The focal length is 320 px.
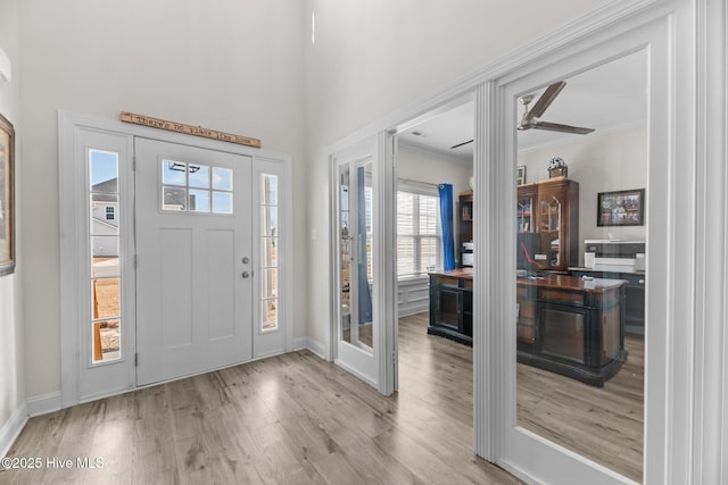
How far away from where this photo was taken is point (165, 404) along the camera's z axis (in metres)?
2.47

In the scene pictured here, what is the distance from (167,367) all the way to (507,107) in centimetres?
335

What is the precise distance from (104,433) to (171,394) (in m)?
0.54

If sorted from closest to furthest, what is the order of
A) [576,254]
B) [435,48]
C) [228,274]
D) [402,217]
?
[576,254] → [435,48] → [228,274] → [402,217]

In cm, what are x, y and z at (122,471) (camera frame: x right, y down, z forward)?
(-133, 126, 176)

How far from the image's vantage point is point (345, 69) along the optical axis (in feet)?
9.98

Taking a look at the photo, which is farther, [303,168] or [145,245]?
[303,168]

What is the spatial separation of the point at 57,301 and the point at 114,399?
88cm

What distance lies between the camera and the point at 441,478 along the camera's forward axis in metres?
1.69

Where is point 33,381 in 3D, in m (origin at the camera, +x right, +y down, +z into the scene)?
(-2.41, 1.01, 2.33)

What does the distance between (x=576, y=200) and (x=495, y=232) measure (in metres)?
0.41

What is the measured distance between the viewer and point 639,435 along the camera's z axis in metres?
1.37

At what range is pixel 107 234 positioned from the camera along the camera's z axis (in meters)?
2.62

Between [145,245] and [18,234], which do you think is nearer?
[18,234]

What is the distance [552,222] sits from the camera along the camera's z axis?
1716mm

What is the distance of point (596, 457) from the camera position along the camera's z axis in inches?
58.2

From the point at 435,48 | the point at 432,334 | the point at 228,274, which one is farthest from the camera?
the point at 432,334

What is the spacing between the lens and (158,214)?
283 cm

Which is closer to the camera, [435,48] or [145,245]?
[435,48]

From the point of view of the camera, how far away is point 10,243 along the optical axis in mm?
1995

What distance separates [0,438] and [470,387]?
3158mm

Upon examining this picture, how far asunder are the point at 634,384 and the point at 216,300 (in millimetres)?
3139

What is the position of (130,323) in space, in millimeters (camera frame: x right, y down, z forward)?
(-1971, 681, 2703)
